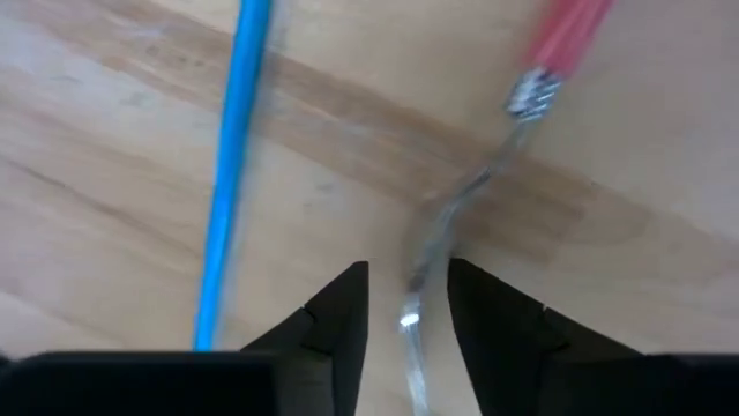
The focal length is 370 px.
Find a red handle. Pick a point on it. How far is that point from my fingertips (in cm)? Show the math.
Where the fingertips would meet: pixel (407, 274), depth ≈ 10.9 cm
Red handle: pixel (575, 22), depth ≈ 7.8 cm
Ahead = object depth − fingertip depth = 7.8 − 10.9 = -3.1 cm
Right of the fingertips ≈ 3.3 cm
Down from the fingertips ≈ -5.8 cm
Total distance = √(ahead² + right² + down²) = √((-3.1)² + 3.3² + (-5.8)²) = 7.4 cm
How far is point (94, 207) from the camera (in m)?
0.13
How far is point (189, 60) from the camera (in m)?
0.10
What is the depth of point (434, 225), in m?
0.11
